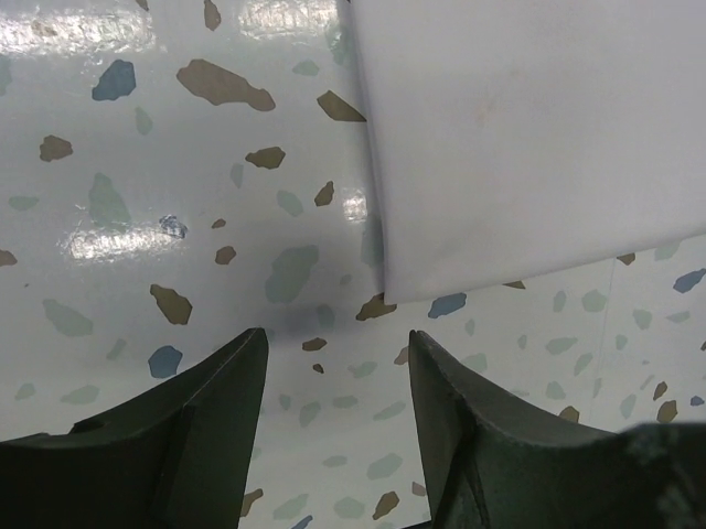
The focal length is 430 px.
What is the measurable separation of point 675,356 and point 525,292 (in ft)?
0.375

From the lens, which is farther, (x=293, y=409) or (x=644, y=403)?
(x=644, y=403)

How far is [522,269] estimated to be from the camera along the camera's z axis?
194mm

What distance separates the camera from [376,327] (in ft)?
0.615

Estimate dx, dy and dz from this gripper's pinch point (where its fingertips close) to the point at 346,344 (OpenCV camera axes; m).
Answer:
(0.002, 0.009, 0.039)

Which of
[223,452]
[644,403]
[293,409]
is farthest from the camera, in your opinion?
[644,403]

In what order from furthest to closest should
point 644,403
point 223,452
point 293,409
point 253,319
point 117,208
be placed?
point 644,403, point 293,409, point 253,319, point 117,208, point 223,452

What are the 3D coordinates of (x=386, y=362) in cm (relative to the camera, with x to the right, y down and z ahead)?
(1.2, 4.3, 19.6)

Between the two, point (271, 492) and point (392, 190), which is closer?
point (392, 190)

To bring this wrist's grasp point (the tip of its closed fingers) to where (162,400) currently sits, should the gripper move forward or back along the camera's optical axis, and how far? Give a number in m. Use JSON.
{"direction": "back", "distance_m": 0.063}

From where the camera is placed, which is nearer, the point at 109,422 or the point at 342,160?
the point at 109,422

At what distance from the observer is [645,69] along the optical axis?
0.172 m

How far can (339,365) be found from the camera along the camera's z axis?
190mm

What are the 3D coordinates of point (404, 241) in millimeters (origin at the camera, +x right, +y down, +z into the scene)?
(18, -11, 176)

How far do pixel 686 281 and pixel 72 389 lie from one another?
290 mm

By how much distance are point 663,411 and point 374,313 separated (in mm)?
199

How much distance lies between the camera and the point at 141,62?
0.438ft

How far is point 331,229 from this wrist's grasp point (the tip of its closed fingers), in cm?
4.4

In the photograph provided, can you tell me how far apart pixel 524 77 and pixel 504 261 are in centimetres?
7.5

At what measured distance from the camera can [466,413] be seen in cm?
7.9

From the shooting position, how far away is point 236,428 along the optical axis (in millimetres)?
110

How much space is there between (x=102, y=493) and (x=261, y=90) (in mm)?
127

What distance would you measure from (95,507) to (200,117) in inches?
4.78

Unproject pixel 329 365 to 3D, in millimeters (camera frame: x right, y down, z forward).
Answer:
(-14, 43, 189)

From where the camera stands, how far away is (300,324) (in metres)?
0.179

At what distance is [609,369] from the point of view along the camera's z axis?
0.755ft

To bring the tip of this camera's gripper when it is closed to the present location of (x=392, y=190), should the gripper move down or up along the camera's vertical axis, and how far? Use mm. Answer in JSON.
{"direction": "up", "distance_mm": 55}
